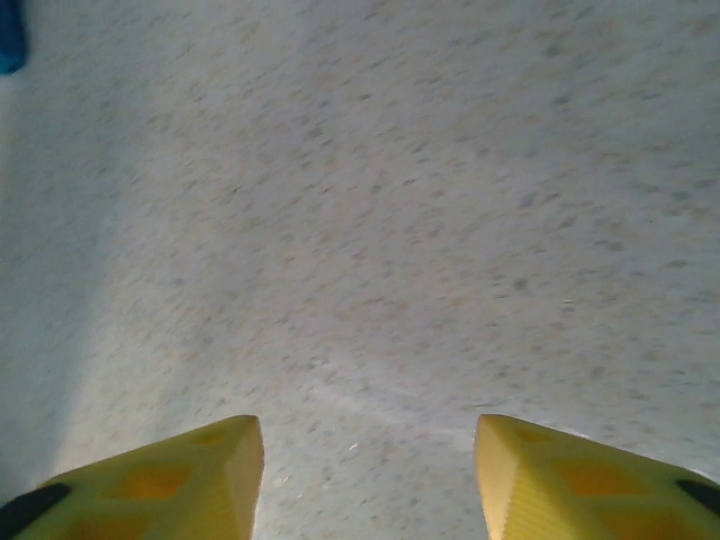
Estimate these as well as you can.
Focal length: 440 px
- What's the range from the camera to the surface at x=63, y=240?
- 30.4 cm
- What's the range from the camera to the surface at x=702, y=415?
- 14.8 cm
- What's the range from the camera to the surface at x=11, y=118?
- 31.2 cm
